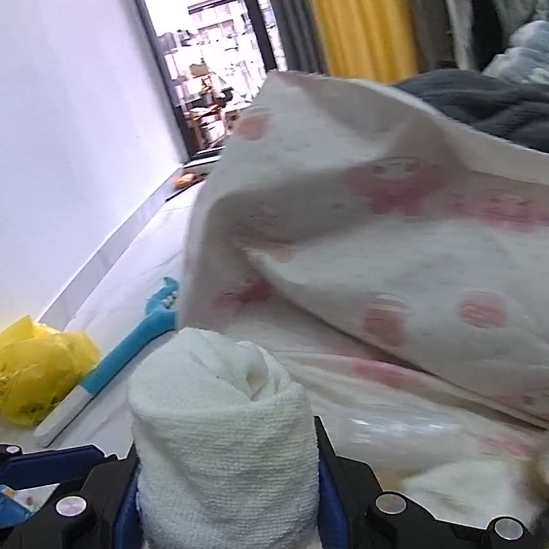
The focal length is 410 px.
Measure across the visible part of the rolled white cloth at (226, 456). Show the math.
Actual size ≈ 3.9 cm
Edges: (139, 464), (317, 448)
Apparent size = √((317 - 139)² + (464 - 448)²) = 179 px
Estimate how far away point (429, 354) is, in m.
0.218
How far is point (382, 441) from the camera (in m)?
0.174
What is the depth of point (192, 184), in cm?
208.9
